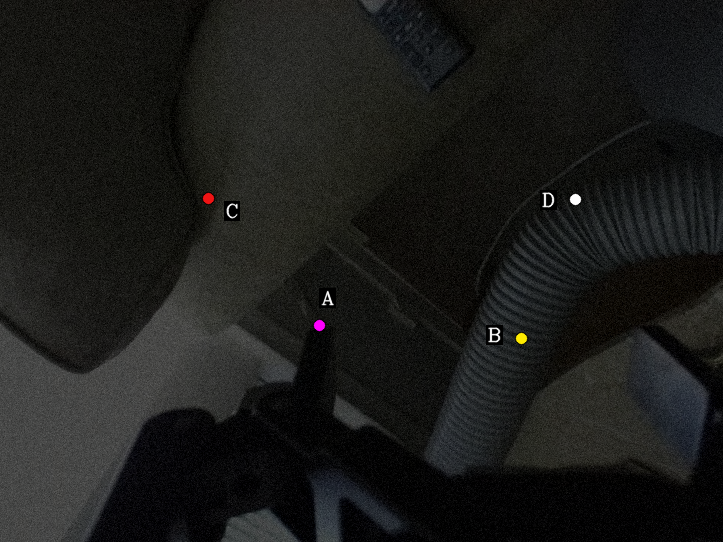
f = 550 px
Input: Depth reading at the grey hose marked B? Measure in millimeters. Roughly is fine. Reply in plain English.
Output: From where the picture was taken, the grey hose marked B is about 792 millimetres away.
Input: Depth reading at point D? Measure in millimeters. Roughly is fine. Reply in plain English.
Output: The distance between the lens and point D is 707 millimetres.
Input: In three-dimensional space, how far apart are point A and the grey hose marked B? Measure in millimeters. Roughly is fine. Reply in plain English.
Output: Going straight from point A to the grey hose marked B covers 526 millimetres.
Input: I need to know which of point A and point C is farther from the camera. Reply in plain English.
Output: Of point A and point C, the one with the larger depth is point A.
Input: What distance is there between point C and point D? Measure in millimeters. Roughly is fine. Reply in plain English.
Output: The actual distance between point C and point D is close to 456 millimetres.
